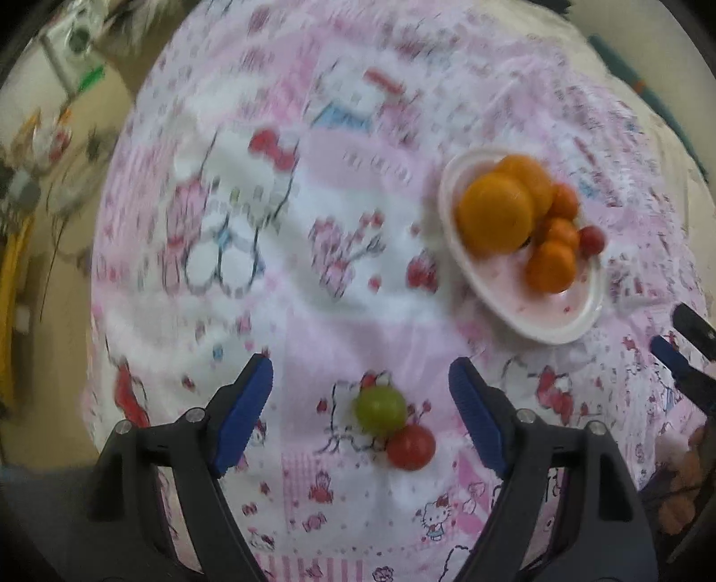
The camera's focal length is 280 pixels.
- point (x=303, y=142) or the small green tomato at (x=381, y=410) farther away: point (x=303, y=142)
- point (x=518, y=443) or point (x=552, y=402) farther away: point (x=552, y=402)
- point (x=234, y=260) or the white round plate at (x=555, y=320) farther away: white round plate at (x=555, y=320)
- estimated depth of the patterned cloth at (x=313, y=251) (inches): 6.8
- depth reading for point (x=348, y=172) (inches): 7.6
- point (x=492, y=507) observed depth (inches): 5.5
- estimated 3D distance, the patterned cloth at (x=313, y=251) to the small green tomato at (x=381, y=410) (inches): 4.1
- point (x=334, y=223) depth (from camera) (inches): 7.1
